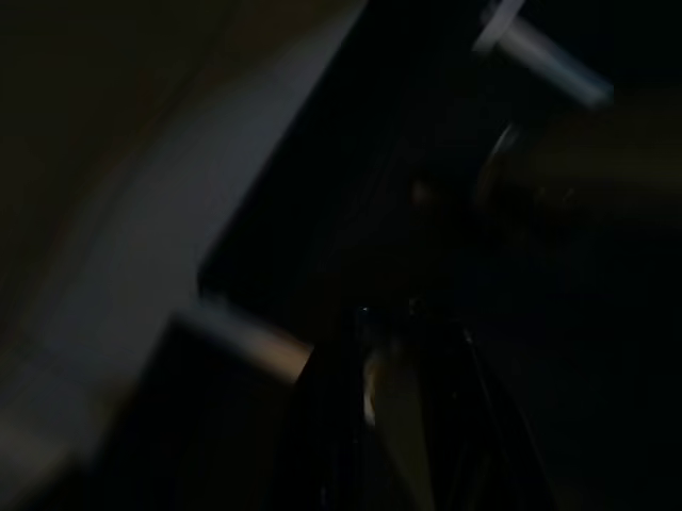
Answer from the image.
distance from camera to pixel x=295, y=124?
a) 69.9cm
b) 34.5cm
a)
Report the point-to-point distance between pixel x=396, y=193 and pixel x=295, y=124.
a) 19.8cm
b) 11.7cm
a)
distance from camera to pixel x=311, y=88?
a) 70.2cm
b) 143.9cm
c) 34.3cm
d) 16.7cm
a)
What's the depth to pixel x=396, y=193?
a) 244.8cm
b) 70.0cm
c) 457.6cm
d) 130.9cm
b)
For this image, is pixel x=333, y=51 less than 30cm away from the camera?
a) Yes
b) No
b)
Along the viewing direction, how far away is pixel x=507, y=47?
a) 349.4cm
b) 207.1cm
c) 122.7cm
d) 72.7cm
d)
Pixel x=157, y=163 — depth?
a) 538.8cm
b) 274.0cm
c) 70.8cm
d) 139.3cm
c)
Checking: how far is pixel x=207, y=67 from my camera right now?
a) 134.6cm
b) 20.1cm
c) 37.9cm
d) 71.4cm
d)
